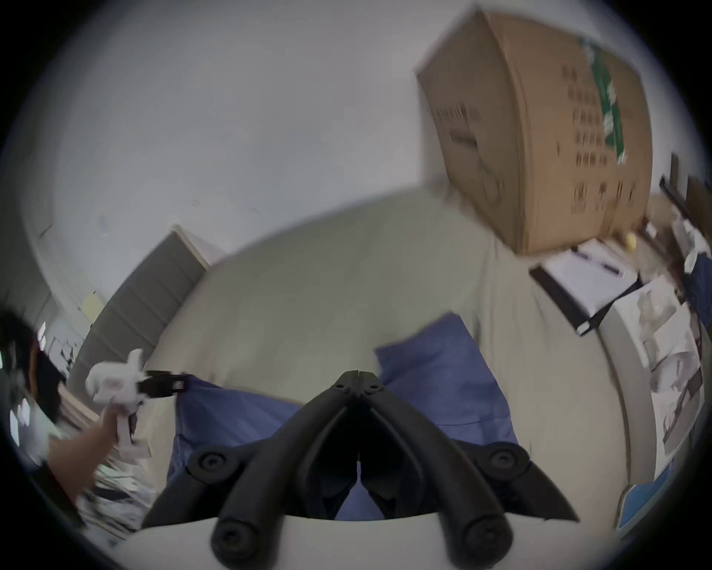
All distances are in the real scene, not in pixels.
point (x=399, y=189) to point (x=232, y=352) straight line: 844 mm.
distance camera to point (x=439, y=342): 288 mm.
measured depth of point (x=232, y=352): 462 mm.
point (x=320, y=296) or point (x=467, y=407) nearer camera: Point (x=467, y=407).
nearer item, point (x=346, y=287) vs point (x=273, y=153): Point (x=346, y=287).
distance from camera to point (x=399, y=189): 824 mm.
